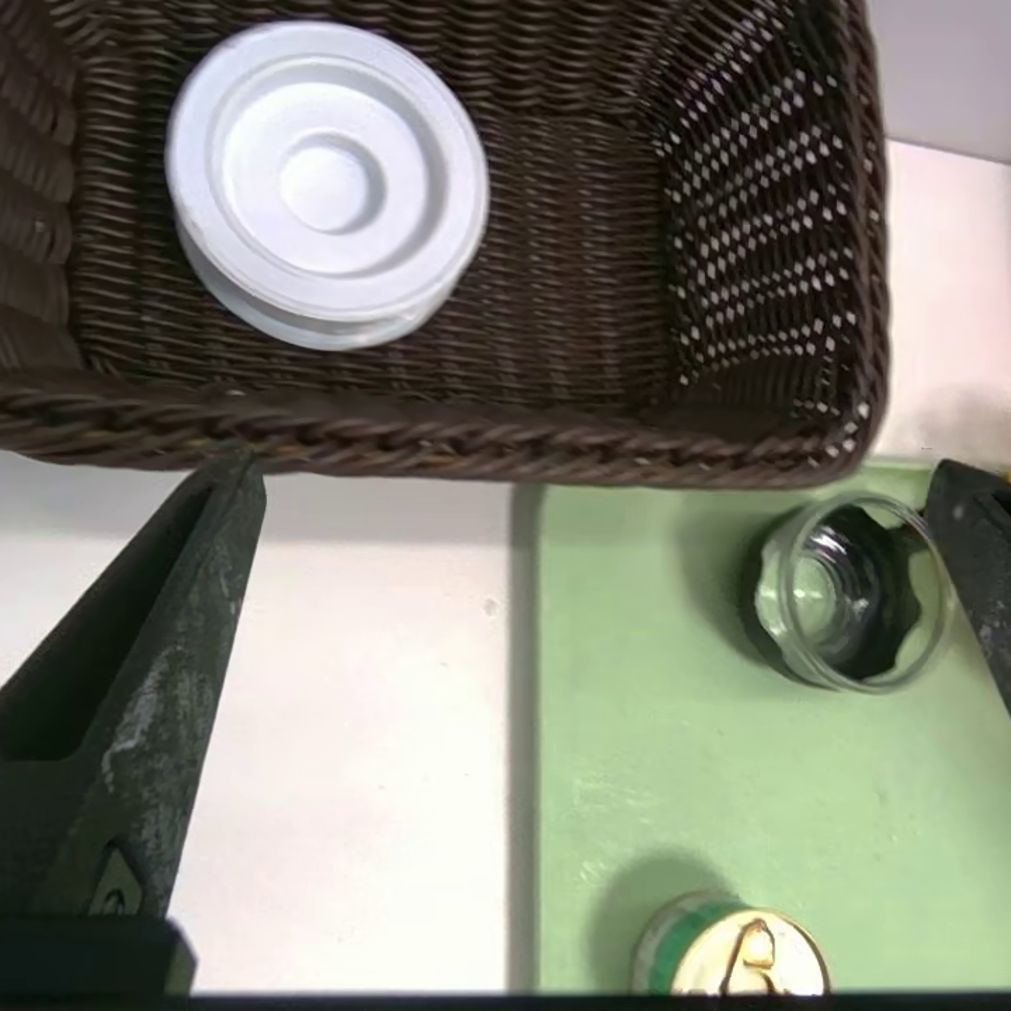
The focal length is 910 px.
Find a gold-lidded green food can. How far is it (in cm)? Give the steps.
Position in the image: (721, 949)
Opposite edges: (639, 943), (815, 943)
Apparent span = 815 - 639 = 176 px
Actual span ~ 6.4 cm
Depth = focal length * actual span / apparent span = 910 * 6.4 / 176 = 33.1 cm
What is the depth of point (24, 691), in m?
0.08
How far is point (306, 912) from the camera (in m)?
0.31
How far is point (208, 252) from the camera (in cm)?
28.9
